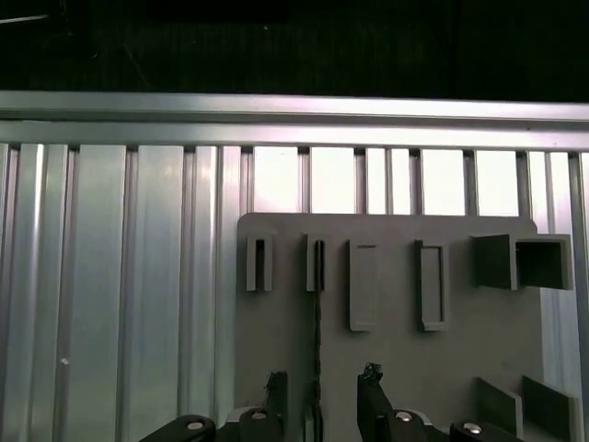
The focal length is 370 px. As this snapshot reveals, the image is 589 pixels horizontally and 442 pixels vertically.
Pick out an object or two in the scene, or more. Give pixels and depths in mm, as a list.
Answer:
- ram stick (317, 304): 225 mm

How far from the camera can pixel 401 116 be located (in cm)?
25.8

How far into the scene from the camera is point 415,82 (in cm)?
108.9

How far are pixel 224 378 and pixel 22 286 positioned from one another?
0.476 ft

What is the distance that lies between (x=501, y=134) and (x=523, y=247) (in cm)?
8.3

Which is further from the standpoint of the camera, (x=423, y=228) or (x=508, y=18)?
(x=508, y=18)

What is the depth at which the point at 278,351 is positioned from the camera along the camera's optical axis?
0.777ft

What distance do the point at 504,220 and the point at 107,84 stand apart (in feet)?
3.676

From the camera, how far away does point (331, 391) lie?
0.237 metres

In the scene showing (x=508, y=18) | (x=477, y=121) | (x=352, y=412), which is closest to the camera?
(x=352, y=412)

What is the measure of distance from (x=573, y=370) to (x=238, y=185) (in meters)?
0.265

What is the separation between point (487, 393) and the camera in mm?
229

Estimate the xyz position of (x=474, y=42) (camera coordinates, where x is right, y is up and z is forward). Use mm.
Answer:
(561, 567, 1123)

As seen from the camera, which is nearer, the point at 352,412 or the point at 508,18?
the point at 352,412

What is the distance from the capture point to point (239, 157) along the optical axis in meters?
0.252

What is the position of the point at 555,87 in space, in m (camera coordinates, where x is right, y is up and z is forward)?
(0.822, 0.431, 1.135)

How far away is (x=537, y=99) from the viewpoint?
3.695 feet

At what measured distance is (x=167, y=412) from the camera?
23.6 cm
